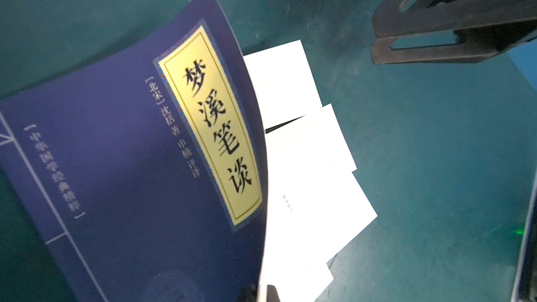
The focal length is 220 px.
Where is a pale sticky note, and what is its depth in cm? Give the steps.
Position in the image: (282, 81)
Edge pixels: (273, 47), (293, 118)
Apparent span = √((293 - 273)² + (118 - 47)²) = 74 px
Real span ≈ 5.8 cm
Distance from the camera = focal length · real span / apparent span = 220 · 5.8 / 74 = 17.2 cm
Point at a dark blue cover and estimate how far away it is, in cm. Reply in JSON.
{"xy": [157, 260], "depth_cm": 12.8}
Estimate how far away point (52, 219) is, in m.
0.113
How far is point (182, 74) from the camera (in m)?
0.133
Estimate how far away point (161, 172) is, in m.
0.135
